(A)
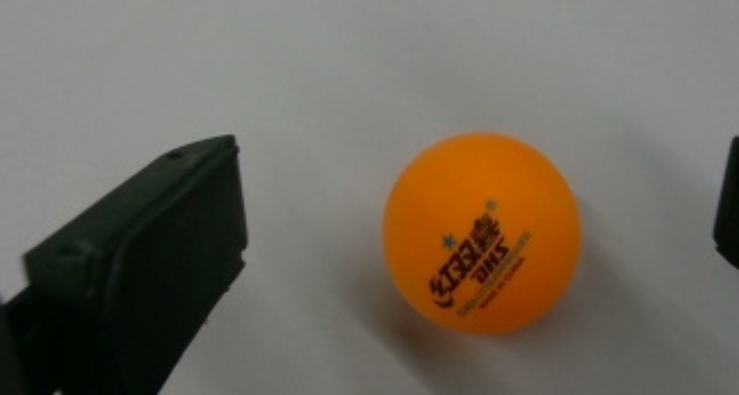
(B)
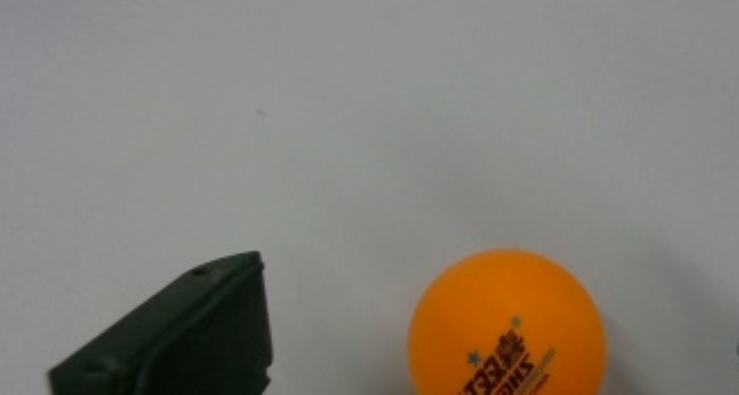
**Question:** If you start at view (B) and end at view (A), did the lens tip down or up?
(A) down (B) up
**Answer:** A

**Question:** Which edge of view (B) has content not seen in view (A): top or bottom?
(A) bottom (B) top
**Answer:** B

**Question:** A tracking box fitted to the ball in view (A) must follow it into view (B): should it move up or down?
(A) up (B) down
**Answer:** B

